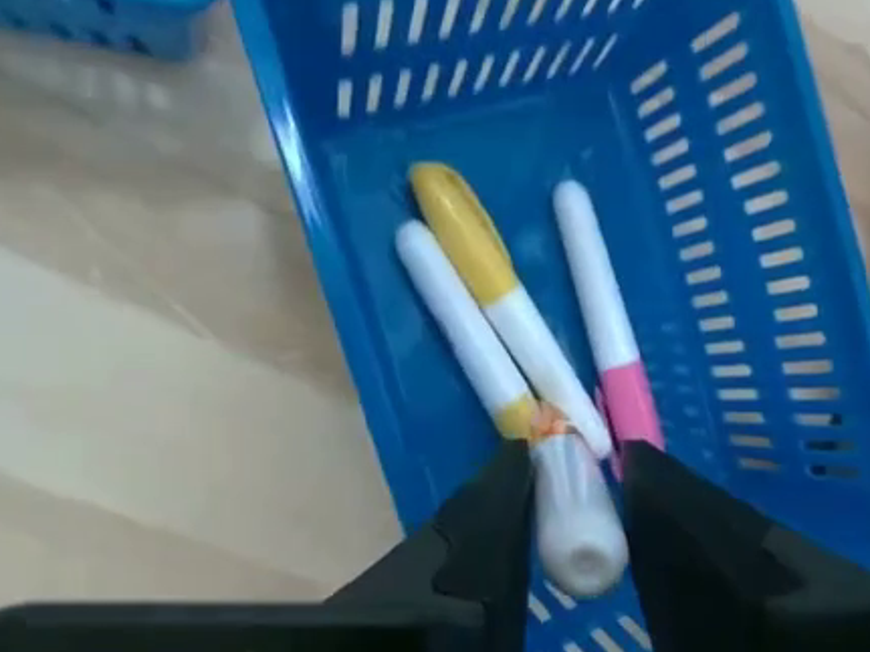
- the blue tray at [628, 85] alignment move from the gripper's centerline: 0.02 m to the right / 0.06 m up
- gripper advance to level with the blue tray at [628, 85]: 0.10 m
